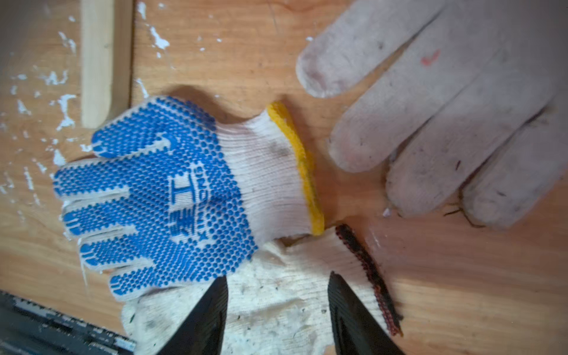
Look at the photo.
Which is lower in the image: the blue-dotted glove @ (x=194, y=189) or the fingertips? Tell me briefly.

The fingertips are lower in the image.

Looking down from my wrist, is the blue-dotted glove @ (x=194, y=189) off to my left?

yes

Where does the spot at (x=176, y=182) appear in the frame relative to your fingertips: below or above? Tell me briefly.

In the frame, the spot at (x=176, y=182) is above the fingertips.

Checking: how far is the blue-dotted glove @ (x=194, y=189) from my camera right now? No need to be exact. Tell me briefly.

It's about 14 cm away.

